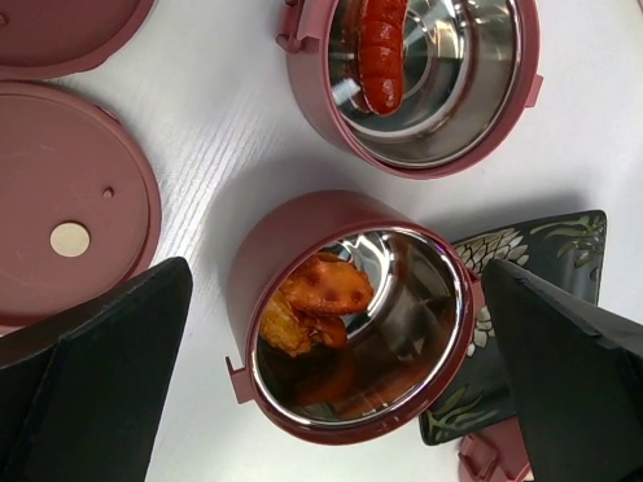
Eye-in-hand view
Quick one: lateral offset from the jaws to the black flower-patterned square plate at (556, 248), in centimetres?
About 18.1 centimetres right.
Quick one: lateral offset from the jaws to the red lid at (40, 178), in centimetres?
About 17.1 centimetres left.
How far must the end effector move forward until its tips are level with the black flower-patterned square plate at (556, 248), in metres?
Close to 0.174 metres.
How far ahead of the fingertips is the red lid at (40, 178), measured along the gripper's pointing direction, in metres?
I'd say 0.113 metres.
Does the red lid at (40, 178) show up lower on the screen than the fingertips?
No.
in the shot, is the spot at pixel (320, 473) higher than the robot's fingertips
No.
